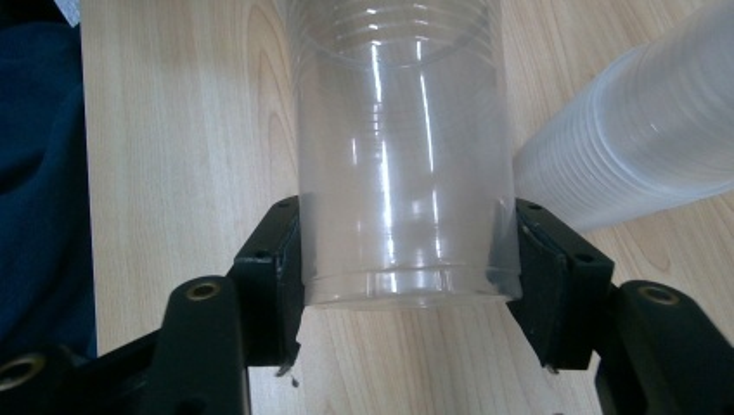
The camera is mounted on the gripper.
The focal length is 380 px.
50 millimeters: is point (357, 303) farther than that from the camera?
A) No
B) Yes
B
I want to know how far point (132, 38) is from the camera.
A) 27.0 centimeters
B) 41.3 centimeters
A
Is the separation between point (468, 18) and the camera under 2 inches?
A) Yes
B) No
B
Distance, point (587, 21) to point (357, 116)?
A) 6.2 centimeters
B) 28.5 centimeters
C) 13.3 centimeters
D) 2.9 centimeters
B
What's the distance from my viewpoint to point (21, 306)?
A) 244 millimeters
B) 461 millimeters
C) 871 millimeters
A
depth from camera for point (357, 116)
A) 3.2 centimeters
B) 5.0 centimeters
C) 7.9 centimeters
C
